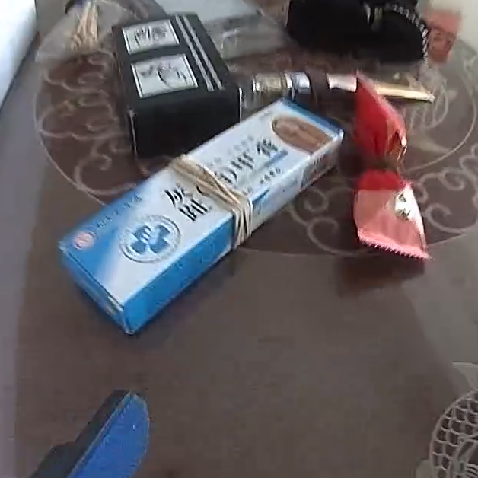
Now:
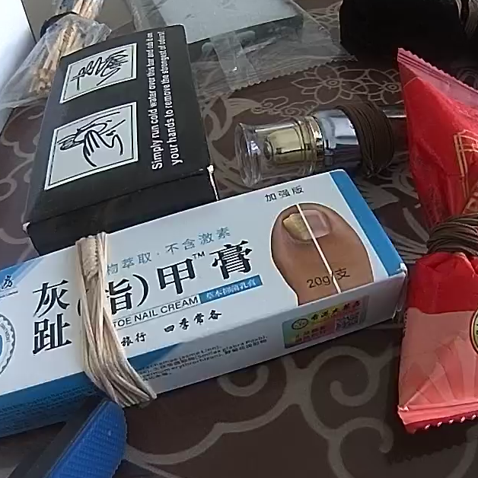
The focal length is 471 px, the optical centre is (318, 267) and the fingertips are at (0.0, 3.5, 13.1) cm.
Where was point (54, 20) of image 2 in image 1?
out of view
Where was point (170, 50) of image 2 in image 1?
[195, 29]
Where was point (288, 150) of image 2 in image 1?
[274, 89]
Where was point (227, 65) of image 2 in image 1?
[216, 42]
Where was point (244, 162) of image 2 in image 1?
[249, 94]
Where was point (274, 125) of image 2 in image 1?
[264, 76]
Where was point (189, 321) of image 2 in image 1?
[268, 177]
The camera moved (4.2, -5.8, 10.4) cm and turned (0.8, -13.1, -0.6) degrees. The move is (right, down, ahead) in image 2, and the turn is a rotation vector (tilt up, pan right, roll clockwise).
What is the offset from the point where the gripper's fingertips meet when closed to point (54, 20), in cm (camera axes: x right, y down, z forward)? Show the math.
Match in image 1: out of view, so can't triangulate
Depth by eye ≈ 20.7 cm
Right of the camera ≈ -14.9 cm
Down from the camera ≈ -13.9 cm
From the fingertips = (right, down, depth) - fingertips = (-14.9, -13.9, 20.7) - (0.0, 3.5, 13.1) = (-14.9, -17.4, 7.6) cm
Between the fingers? no
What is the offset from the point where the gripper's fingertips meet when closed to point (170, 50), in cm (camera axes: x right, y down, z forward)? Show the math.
Match in image 1: (195, 29)
Lens distortion: large, but it mostly cancels out here
Corrected for the turn = (195, 29) rotated by (-0.8, 13.1, 0.6) degrees = (308, 44)
Disparity in x = 308 - 170 = 138 px
Pixels from centre = 308 - 318 = -10 px
Depth = (focal length × move right - pixels from centre × move ahead) / disparity = (471 × 4.2 - (-10) × 10.4) / 138 = (1978.2 - (-104)) / 138 = 2082.2 / 138 = 15.1 cm
Right of the camera ≈ -5.3 cm
Down from the camera ≈ -7.8 cm
From the fingertips = (right, down, depth) - fingertips = (-5.3, -7.8, 15.1) - (0.0, 3.5, 13.1) = (-5.3, -11.3, 2.0) cm
Between the fingers? no
